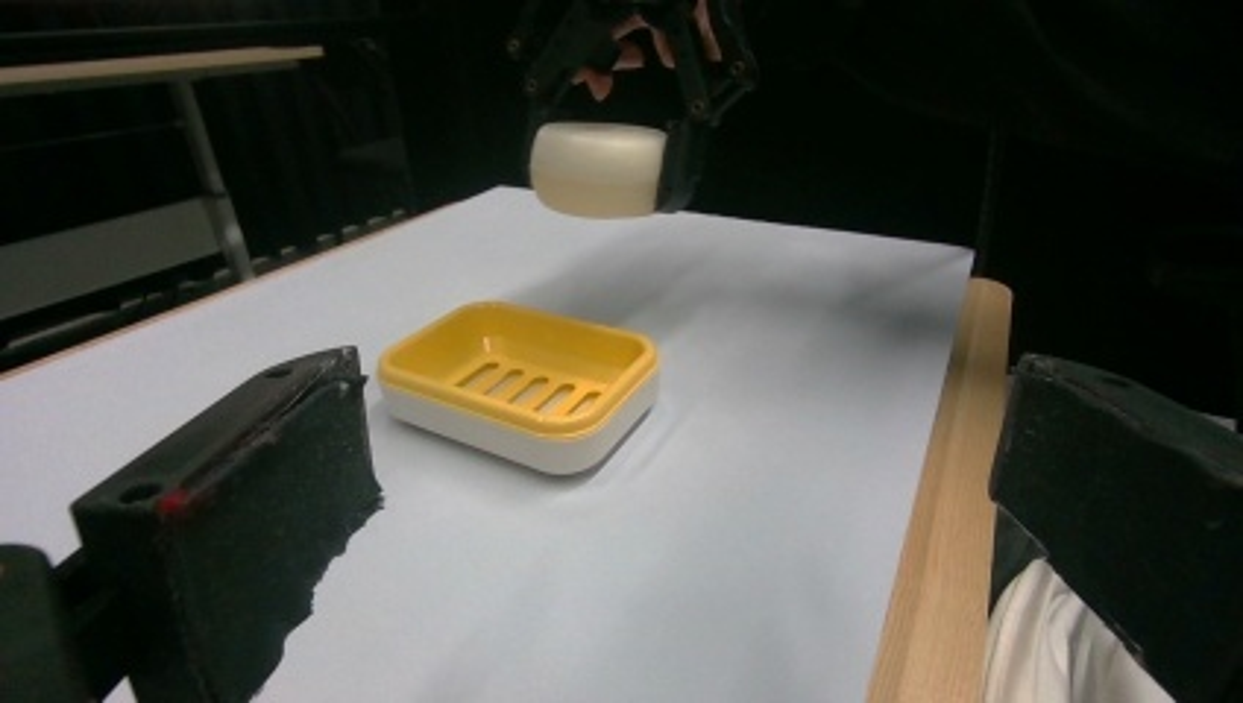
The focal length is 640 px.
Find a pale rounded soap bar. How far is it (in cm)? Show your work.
Position in the image: (599, 171)
Endpoints: (532, 161), (660, 177)
Size in the image = √((660 − 532)² + (177 − 161)²) = 129 px
Real size ≈ 5.8 cm
Distance from the camera = focal length × real size / size in the image = 640 × 5.8 / 129 = 28.8 cm
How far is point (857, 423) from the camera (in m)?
0.330
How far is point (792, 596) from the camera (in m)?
0.236
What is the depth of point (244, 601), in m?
0.063
